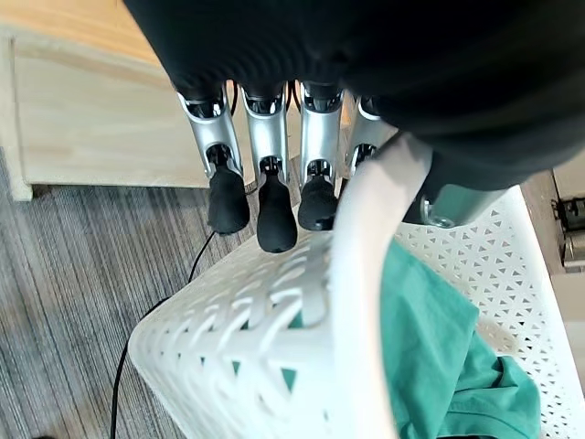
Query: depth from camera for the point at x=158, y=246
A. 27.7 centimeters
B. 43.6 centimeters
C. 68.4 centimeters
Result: C. 68.4 centimeters
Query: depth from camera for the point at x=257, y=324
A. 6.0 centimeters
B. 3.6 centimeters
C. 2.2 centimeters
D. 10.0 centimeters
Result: D. 10.0 centimeters
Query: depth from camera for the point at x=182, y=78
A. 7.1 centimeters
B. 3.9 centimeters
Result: A. 7.1 centimeters
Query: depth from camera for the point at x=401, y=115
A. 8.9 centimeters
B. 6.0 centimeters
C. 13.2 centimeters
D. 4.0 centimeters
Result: B. 6.0 centimeters
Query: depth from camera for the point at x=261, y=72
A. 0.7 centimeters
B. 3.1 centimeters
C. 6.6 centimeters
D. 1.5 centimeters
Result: C. 6.6 centimeters
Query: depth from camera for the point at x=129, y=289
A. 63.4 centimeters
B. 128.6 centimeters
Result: A. 63.4 centimeters
